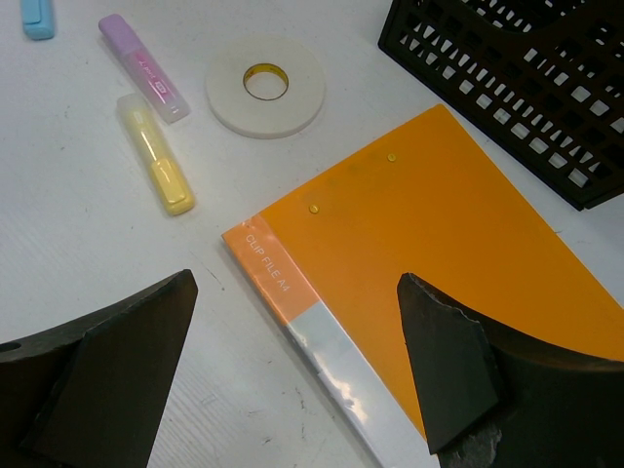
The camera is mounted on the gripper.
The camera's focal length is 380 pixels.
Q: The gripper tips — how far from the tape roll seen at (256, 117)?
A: The straight-line distance between the gripper tips and the tape roll seen at (256, 117) is 23.3 centimeters.
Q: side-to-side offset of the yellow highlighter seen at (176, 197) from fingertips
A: With respect to the gripper tips, the lateral displacement of the yellow highlighter seen at (176, 197) is 10.2 centimeters left.
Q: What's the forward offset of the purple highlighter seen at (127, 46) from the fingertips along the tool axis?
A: The forward distance from the fingertips along the gripper's axis to the purple highlighter seen at (127, 46) is 26.4 centimeters.
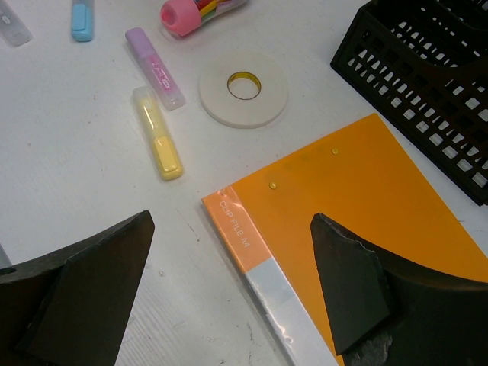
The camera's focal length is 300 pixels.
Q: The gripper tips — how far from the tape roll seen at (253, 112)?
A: The straight-line distance between the gripper tips and the tape roll seen at (253, 112) is 23.1 centimeters.
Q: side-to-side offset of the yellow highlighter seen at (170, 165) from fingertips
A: With respect to the gripper tips, the lateral displacement of the yellow highlighter seen at (170, 165) is 7.2 centimeters left.
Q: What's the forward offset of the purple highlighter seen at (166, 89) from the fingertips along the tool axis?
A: The forward distance from the fingertips along the gripper's axis to the purple highlighter seen at (166, 89) is 22.6 centimeters.
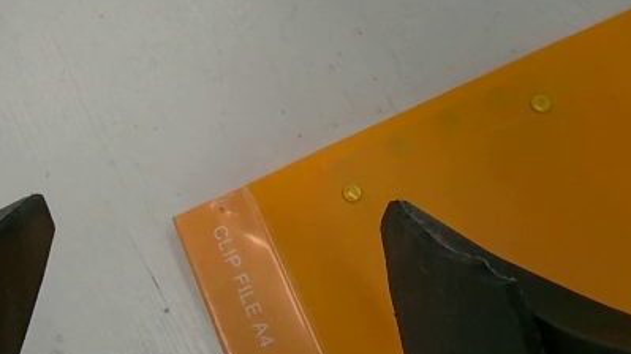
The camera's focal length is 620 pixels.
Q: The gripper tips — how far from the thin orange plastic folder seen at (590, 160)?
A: The straight-line distance between the gripper tips and the thin orange plastic folder seen at (590, 160) is 17.8 centimeters.
